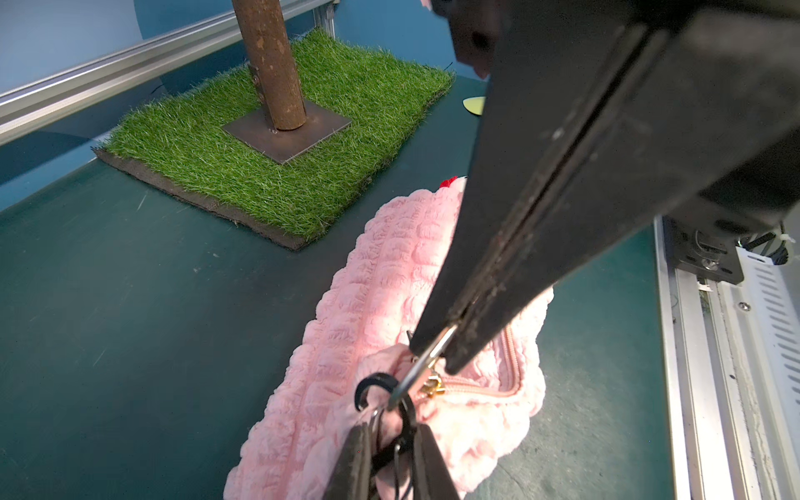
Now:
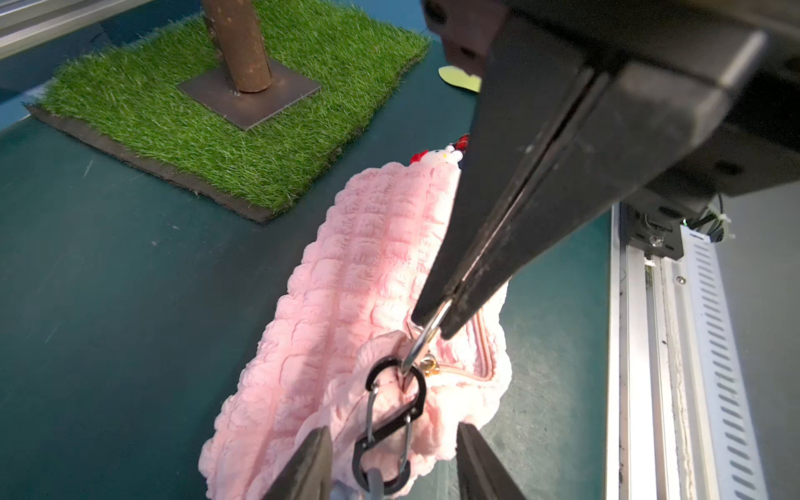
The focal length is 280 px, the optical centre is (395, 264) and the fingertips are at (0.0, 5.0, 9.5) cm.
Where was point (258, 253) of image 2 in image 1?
[290, 279]
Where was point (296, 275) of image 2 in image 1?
[324, 300]
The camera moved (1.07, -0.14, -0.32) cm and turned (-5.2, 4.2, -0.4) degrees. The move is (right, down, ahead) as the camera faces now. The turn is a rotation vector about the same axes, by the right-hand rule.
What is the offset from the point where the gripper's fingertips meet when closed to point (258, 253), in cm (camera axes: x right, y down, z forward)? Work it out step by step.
Match in image 1: (290, 279)
Lens distortion: small
Corrected for the turn = (290, 279) rotated by (5.2, -4.2, 0.4) degrees = (266, 253)
Shift in x = 266 - 258 = 8 px, too small to triangulate
Depth by eye ≈ 27.0 cm
Right of the camera = (x - centre x) · depth / focal length = (258 - 395) · 27.0 / 280 = -13.2 cm
Down from the camera = (y - centre y) · depth / focal length = (253 - 264) · 27.0 / 280 = -1.1 cm
Offset = (right, down, depth) - fingertips = (-13.2, -1.1, 27.0) - (0.0, 5.0, 9.5) = (-13.2, -6.1, 17.5) cm
Would closing now pinch that exact spot? no
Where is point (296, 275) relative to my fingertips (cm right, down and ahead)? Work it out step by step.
Match in image 1: (324, 300)
Lens distortion: small, but non-square pixels can throw off triangulation
Depth by eye ≈ 19.0 cm
Right of the camera = (x - centre x) · depth / focal length = (296 - 395) · 19.0 / 280 = -6.7 cm
Down from the camera = (y - centre y) · depth / focal length = (275 - 264) · 19.0 / 280 = 0.7 cm
Offset = (right, down, depth) - fingertips = (-6.7, 0.7, 19.0) - (0.0, 5.0, 9.5) = (-6.7, -4.3, 9.5) cm
Would closing now pinch that exact spot? no
